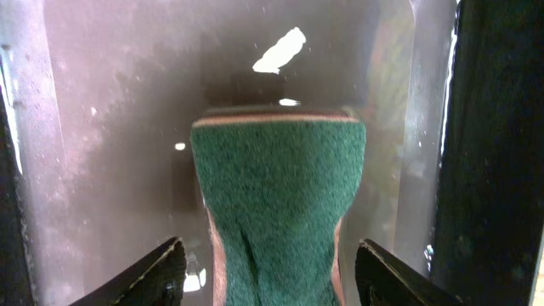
Report fingertip-to-sponge at 278,154 range.

37 mm

